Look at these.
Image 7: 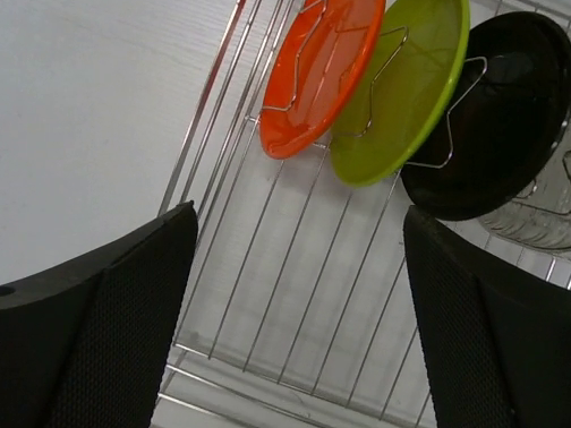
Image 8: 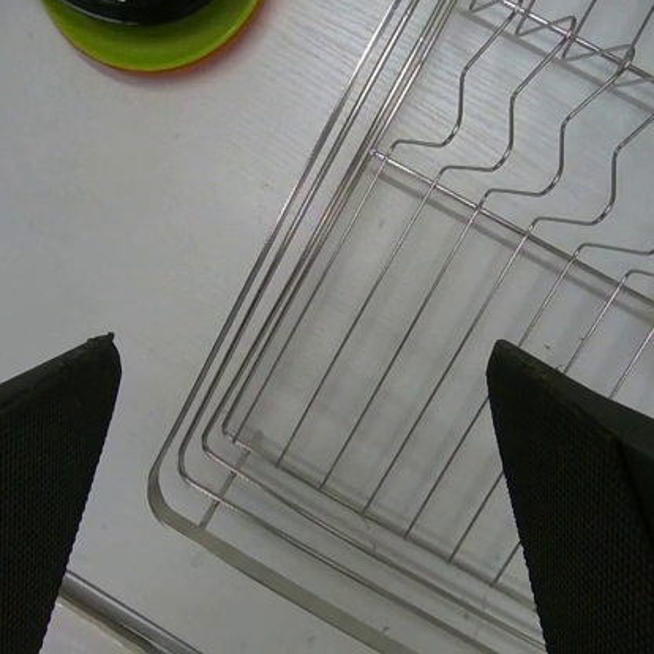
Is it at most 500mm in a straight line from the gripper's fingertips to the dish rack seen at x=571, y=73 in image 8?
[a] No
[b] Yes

b

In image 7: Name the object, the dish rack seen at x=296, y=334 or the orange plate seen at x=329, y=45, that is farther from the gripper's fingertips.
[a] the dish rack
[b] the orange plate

a

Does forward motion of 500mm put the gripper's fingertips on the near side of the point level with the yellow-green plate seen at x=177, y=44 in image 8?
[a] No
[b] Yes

a

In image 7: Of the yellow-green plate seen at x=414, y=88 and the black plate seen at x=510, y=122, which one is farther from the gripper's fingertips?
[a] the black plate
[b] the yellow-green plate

a

